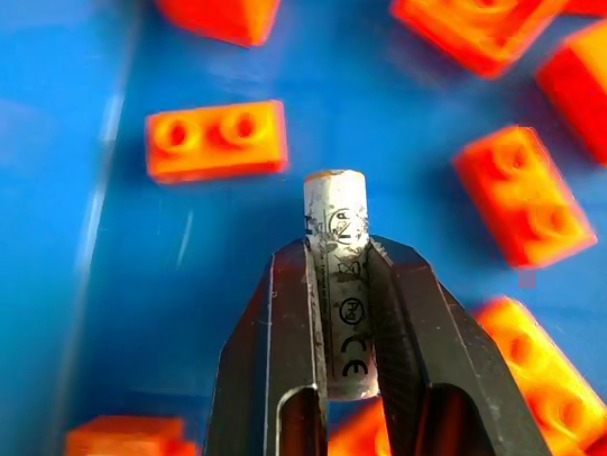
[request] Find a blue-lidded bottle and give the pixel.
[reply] blue-lidded bottle not visible
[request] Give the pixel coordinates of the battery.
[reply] 338,272
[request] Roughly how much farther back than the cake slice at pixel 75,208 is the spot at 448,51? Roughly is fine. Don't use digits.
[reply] no cake slice in this image
